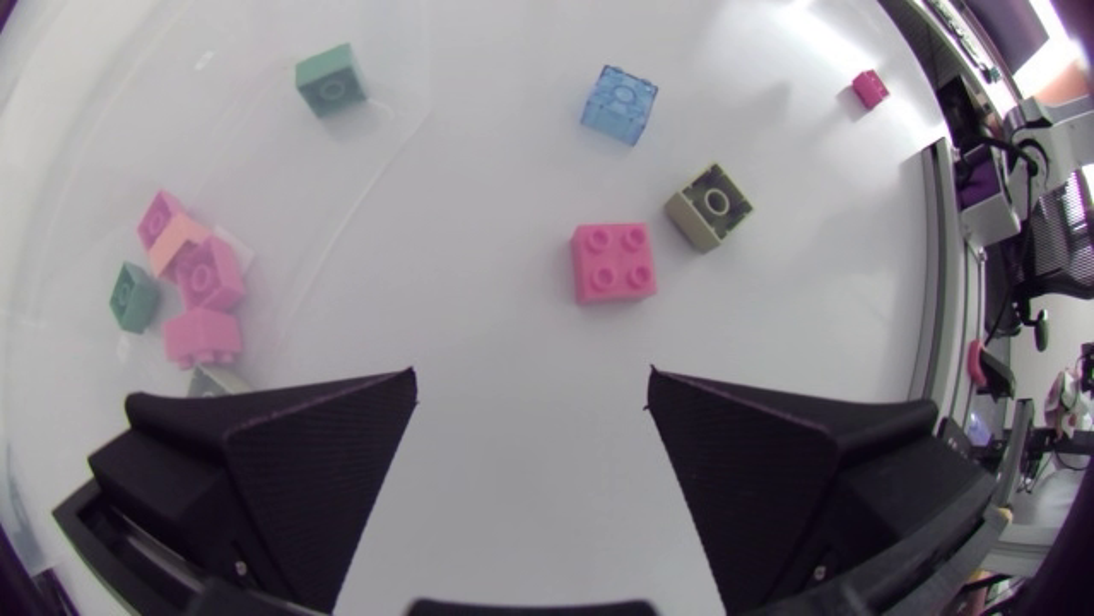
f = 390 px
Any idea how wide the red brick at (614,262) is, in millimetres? 34 millimetres
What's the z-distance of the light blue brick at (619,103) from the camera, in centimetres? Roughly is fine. 18 centimetres
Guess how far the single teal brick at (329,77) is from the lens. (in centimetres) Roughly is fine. 16 centimetres
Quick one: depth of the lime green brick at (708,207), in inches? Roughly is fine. 6 inches
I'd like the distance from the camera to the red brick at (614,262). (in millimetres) 160 millimetres
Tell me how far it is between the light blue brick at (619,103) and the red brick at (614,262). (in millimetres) 83 millimetres
